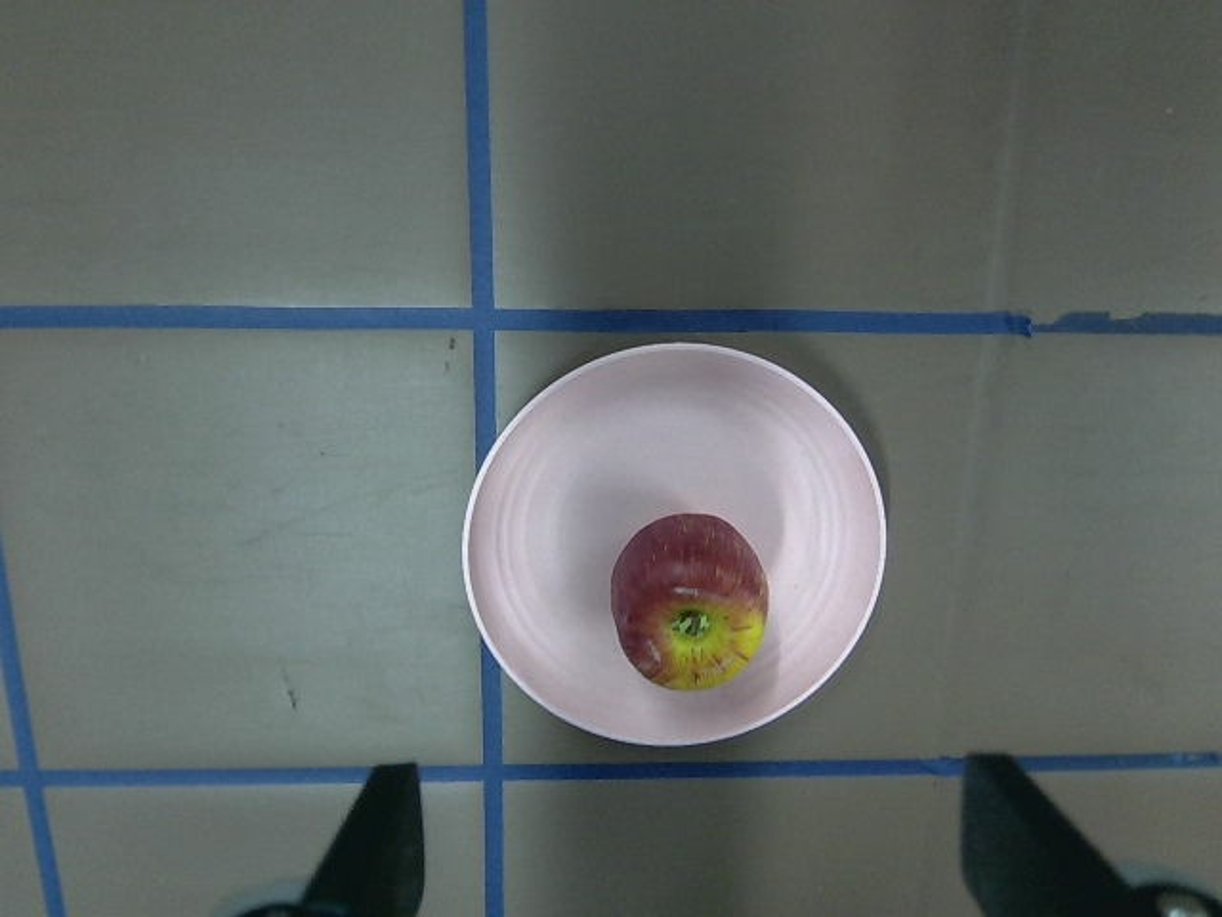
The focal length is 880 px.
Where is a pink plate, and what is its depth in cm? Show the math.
Position in the image: (655, 430)
Opposite edges: (464, 544), (884, 544)
Span in pixels = 884 − 464 = 420 px
Physical span ≈ 19.9 cm
Distance = focal length × physical span / span in pixels = 880 × 19.9 / 420 = 41.7 cm
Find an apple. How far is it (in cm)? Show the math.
Position in the image: (690, 583)
Opposite edges: (689, 514), (689, 688)
Span in pixels = 688 − 514 = 174 px
Physical span ≈ 7.6 cm
Distance = focal length × physical span / span in pixels = 880 × 7.6 / 174 = 38.4 cm
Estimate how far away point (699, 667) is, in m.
0.384
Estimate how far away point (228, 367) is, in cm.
41.1
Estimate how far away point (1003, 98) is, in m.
0.394
